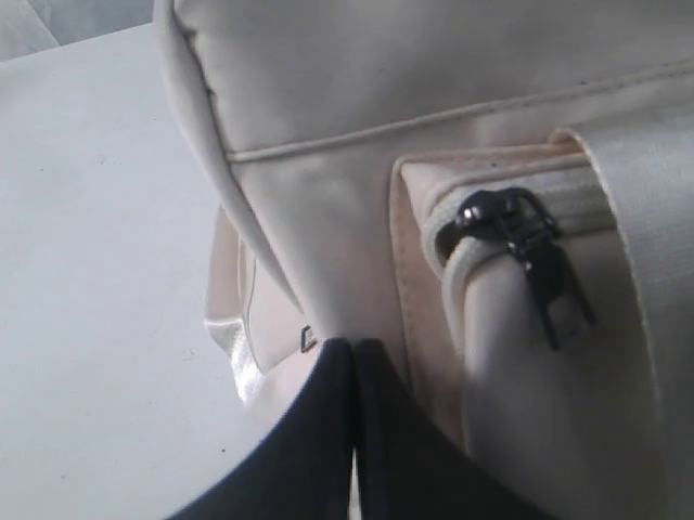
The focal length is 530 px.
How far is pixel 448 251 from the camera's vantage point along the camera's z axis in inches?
4.43

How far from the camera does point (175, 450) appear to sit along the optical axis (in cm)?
25.5

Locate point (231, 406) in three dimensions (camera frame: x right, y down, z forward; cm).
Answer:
(-5.6, 8.4, 26.4)

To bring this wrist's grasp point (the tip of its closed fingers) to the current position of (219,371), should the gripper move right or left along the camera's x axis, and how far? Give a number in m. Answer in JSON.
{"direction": "left", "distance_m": 0.067}

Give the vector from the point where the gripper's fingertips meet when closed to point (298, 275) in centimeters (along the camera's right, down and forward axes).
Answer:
(-1.2, -2.3, 0.4)

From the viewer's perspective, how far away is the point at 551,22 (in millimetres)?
120

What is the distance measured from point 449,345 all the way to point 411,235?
0.027 metres

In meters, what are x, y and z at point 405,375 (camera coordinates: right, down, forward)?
(0.014, 0.033, 0.128)

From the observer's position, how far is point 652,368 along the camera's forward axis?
4.03 inches

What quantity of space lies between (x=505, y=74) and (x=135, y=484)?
23.8cm

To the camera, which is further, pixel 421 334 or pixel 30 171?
pixel 30 171

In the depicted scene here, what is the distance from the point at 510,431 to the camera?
10.8cm

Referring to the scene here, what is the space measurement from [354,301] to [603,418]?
0.056m

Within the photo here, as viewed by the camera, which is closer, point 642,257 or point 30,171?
point 642,257

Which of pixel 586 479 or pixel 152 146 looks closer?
pixel 586 479

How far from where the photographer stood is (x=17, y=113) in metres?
0.568

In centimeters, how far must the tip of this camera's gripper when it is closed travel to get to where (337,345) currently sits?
1.2

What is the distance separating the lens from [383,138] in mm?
121

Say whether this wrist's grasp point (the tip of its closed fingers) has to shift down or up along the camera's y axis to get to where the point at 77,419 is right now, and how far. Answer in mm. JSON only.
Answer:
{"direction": "down", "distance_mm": 63}

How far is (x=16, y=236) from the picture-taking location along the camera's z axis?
16.09 inches

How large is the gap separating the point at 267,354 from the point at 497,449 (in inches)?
5.79

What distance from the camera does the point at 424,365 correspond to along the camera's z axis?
12.6 cm

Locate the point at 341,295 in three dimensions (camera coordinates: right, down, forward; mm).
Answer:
(-1, 14, 124)

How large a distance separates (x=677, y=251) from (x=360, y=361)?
0.062 metres

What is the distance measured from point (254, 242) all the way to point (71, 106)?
514mm
